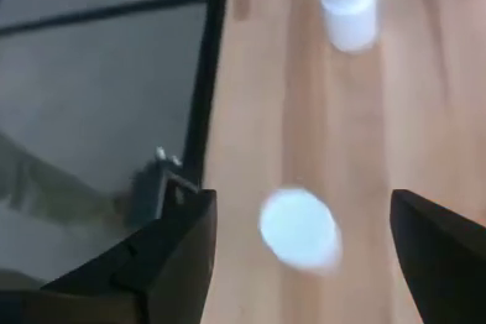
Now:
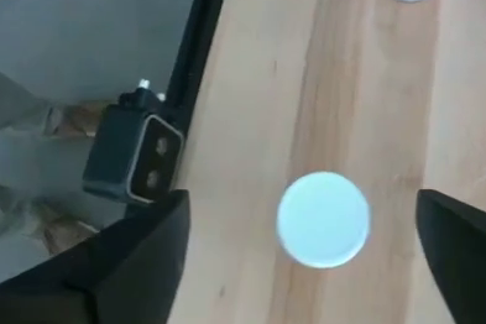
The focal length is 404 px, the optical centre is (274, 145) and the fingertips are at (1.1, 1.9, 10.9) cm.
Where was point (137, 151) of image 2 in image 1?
[161, 202]
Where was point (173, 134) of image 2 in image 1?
[188, 190]
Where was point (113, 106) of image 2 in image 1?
[140, 174]
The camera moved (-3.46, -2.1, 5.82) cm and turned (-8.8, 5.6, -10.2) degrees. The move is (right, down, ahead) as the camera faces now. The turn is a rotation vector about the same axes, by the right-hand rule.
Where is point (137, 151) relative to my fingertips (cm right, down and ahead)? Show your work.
In image 1: (161, 202)
Lens distortion: small
Corrected for the turn = (161, 202) rotated by (8.8, -5.6, 10.2) degrees = (115, 116)
Shift in y = 116 - 151 = -35 px
Pixels from centre = 116 - 145 = -29 px
Depth = (focal length * move down - pixels from centre * move ahead) / shift = (404 * (-2.1) - (-29) * 5.82) / (-35) = (-848.4 - (-168.78)) / (-35) = -679.62 / (-35) = 19.4 cm
Right of the camera = (x - centre x) * depth / focal length = (137 - 274) * 19.4 / 404 = -6.6 cm
Down from the camera = (y - centre y) * depth / focal length = (151 - 145) * 19.4 / 404 = 0.3 cm
Offset = (right, down, depth) - fingertips = (-6.6, 0.3, 19.4) - (1.1, 1.9, 10.9) = (-7.7, -1.6, 8.5) cm
Between the fingers? no
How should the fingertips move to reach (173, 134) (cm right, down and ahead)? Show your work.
In image 1: (188, 190)
Lens distortion: small
Corrected for the turn = (188, 190) rotated by (8.8, -5.6, 10.2) degrees = (145, 109)
Shift in x = 145 - 173 = -28 px
Pixels from centre = 145 - 274 = -129 px
Depth = (focal length * move right - pixels from centre * move ahead) / shift = (404 * (-3.46) - (-129) * 5.82) / (-28) = (-1397.84 - (-750.78)) / (-28) = -647.06 / (-28) = 23.1 cm
Right of the camera = (x - centre x) * depth / focal length = (173 - 274) * 23.1 / 404 = -5.8 cm
Down from the camera = (y - centre y) * depth / focal length = (134 - 145) * 23.1 / 404 = -0.6 cm
Offset = (right, down, depth) - fingertips = (-5.8, -0.6, 23.1) - (1.1, 1.9, 10.9) = (-6.9, -2.5, 12.2) cm
Between the fingers? no
